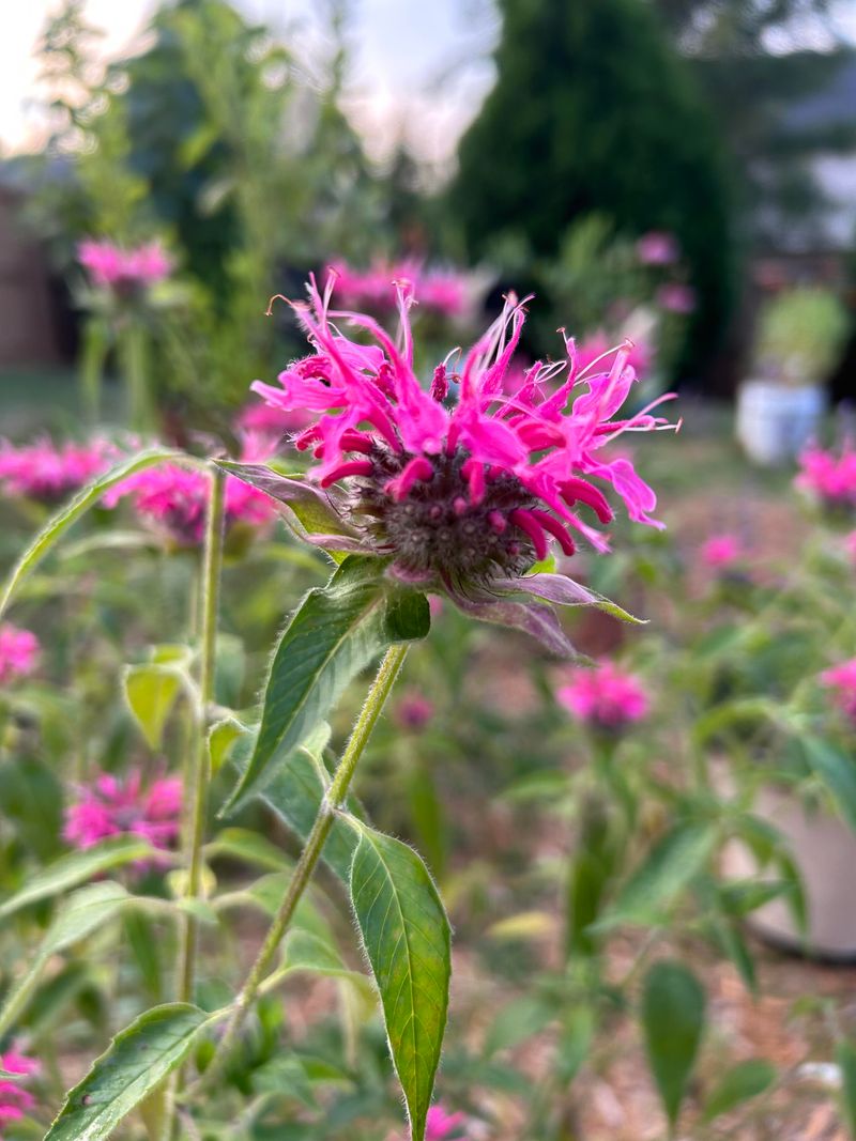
The pale green stalk at pixel (310, 851) or the hairy flower stem at pixel (201, 731), farther from camera?
hairy flower stem

If you measured the bee balm flower head at pixel (459, 453) with a tape, what would you get along its longest side (centimeters)? Just the number.
6

Give an estimate of the distance between the hairy flower stem at pixel (201, 731) and the bee balm flower head at pixel (459, 453). Report lengths in centimeters. Just the number.
7

